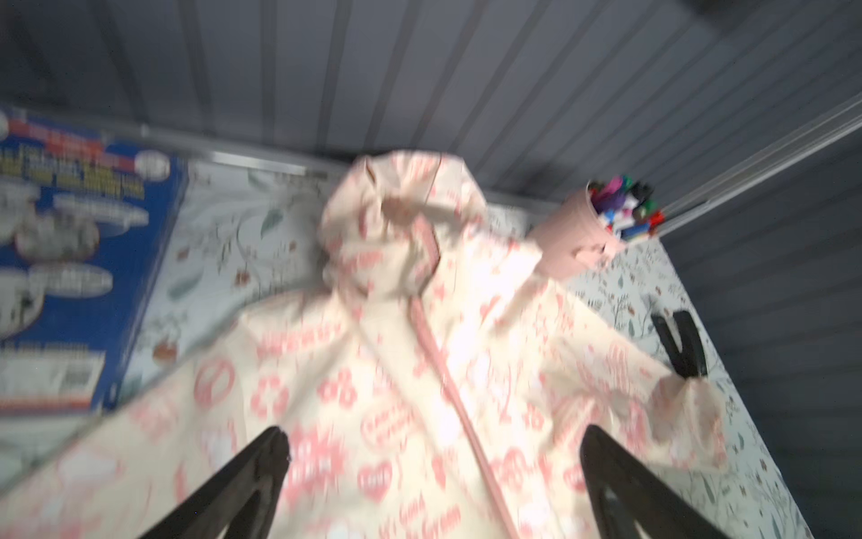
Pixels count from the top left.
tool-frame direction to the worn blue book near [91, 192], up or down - Up
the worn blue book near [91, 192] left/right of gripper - Left
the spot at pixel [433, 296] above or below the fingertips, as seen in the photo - Above
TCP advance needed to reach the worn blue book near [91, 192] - 16cm
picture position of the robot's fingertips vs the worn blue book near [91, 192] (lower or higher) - Lower
